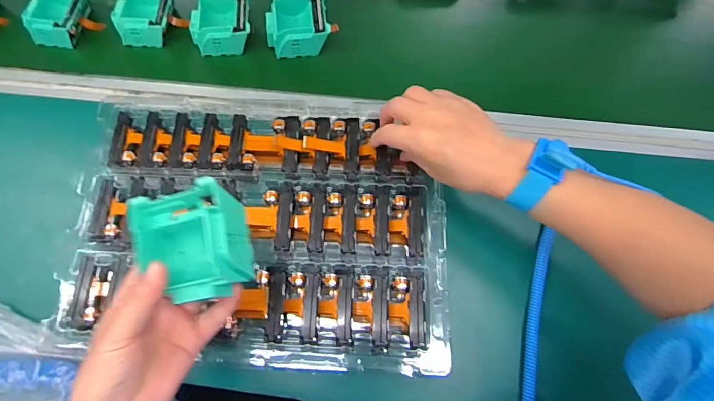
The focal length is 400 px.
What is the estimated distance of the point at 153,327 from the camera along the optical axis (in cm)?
27.3

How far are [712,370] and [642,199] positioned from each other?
0.375 feet

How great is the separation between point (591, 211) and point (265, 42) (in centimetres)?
42.2

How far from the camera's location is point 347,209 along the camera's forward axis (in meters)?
0.403

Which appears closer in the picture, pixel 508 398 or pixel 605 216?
pixel 605 216

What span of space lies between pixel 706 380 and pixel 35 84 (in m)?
0.718

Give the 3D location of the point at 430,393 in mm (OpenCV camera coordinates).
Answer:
(72, 194, 407)

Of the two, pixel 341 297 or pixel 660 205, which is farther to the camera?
pixel 341 297

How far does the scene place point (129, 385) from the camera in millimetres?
253

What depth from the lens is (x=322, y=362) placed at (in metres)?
0.389

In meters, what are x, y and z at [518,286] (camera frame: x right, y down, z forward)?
(0.167, 0.089, 0.428)

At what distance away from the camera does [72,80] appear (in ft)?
1.649

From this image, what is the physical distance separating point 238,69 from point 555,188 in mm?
408

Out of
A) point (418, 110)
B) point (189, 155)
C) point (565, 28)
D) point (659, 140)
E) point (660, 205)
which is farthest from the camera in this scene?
point (565, 28)

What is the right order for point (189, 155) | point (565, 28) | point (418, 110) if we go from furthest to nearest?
point (565, 28), point (189, 155), point (418, 110)

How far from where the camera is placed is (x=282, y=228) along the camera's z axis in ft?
1.302

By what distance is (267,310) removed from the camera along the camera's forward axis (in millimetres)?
374

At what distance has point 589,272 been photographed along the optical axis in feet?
1.330

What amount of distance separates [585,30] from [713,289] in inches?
19.76

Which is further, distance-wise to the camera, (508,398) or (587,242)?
(508,398)

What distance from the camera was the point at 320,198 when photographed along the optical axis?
40.9 centimetres

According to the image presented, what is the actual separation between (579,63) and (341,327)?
61.2 cm

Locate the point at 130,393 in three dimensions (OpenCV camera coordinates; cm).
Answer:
(-15.0, 12.7, 25.4)
